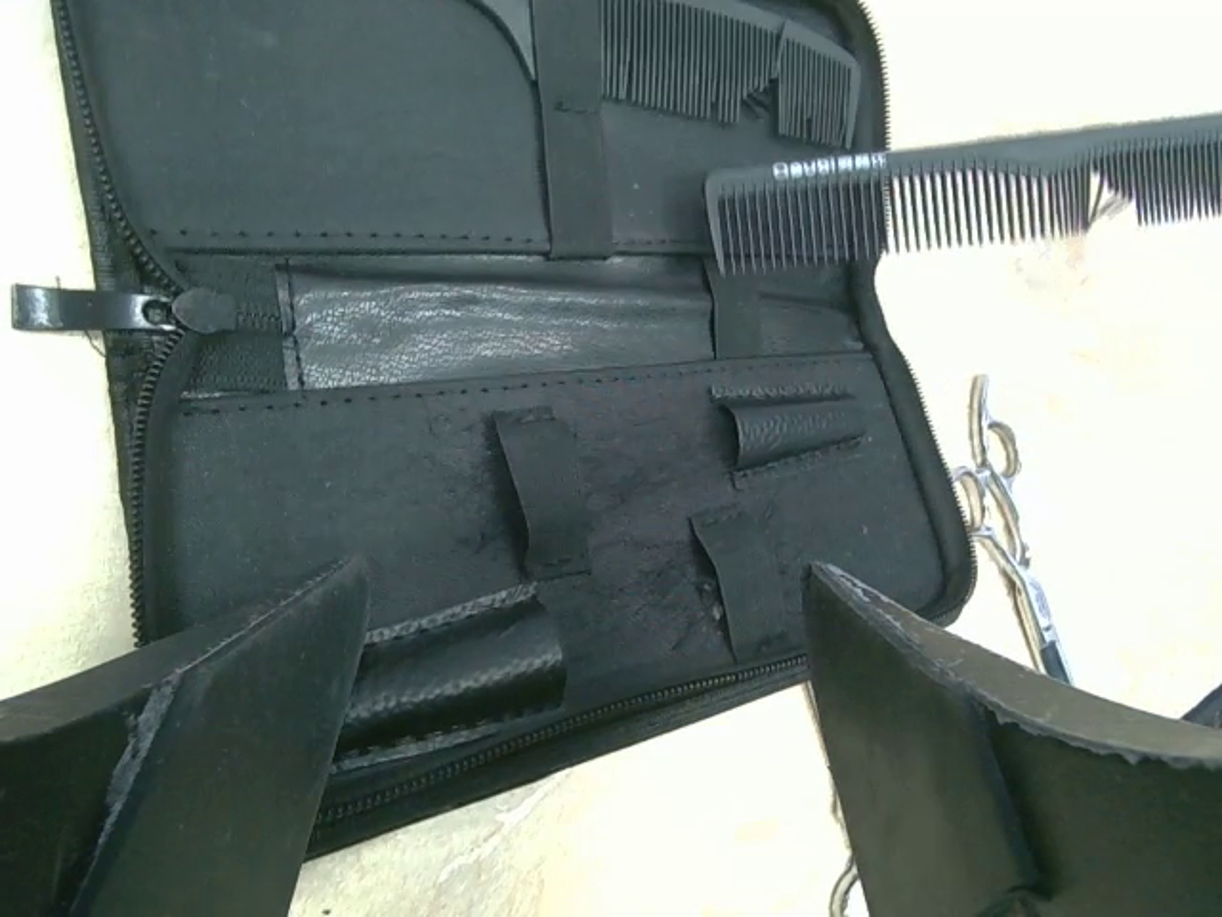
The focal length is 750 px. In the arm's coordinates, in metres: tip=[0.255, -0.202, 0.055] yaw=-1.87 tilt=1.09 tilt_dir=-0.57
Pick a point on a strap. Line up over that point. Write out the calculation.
Strap: at (558, 33)
Where the gripper would land: (529, 588)
Offset right in the image ~ 0.002 m
Offset up in the image ~ 0.144 m
Image right, in the arm's axes = (cos(yaw), sin(yaw)) = (cos(-1.87), sin(-1.87)) = (-0.295, -0.956)
Image up, in the arm's axes = (-sin(yaw), cos(yaw)) = (0.956, -0.295)
Move = offset right * image right + offset up * image up = 0.002 * (-0.295, -0.956) + 0.144 * (0.956, -0.295) = (0.137, -0.044) m
Goal = tip + move = (0.255, -0.202) + (0.137, -0.044) = (0.392, -0.246) m
Distance to move = sqrt(0.137**2 + (-0.044)**2) = 0.144 m
Already lined up (within 0.02 m)? 0.144 >= 0.02, so no
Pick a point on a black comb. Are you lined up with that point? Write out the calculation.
Black comb: at (867, 205)
Where the gripper would land: (529, 588)
Offset right in the image ~ 0.091 m
Offset up in the image ~ 0.110 m
Image right, in the arm's axes = (cos(yaw), sin(yaw)) = (cos(-1.87), sin(-1.87)) = (-0.295, -0.956)
Image up, in the arm's axes = (-sin(yaw), cos(yaw)) = (0.956, -0.295)
Move = offset right * image right + offset up * image up = 0.091 * (-0.295, -0.956) + 0.110 * (0.956, -0.295) = (0.078, -0.119) m
Goal = tip + move = (0.255, -0.202) + (0.078, -0.119) = (0.333, -0.321) m
Distance to move = sqrt(0.078**2 + (-0.119)**2) = 0.142 m
Lined up (within 0.02 m)? 0.142 >= 0.02, so no
